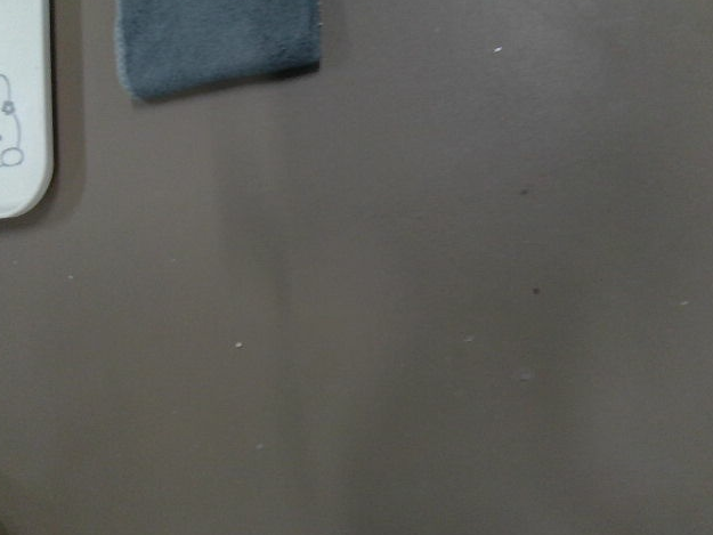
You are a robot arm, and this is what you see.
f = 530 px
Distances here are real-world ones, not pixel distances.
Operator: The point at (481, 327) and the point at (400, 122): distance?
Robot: 4.7 inches
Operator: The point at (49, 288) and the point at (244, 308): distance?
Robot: 5.5 inches
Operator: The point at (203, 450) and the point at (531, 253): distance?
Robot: 8.6 inches
